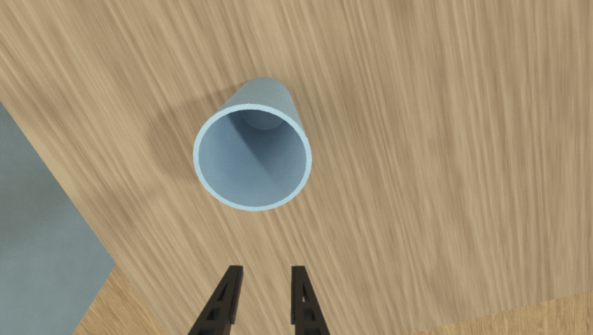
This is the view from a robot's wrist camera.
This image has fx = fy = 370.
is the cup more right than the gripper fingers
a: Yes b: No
b
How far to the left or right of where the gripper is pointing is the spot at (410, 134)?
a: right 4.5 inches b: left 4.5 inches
a
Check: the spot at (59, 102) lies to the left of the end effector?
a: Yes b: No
a
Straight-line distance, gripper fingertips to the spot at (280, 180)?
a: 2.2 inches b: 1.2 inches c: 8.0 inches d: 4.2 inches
d
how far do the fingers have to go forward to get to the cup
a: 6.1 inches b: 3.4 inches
a
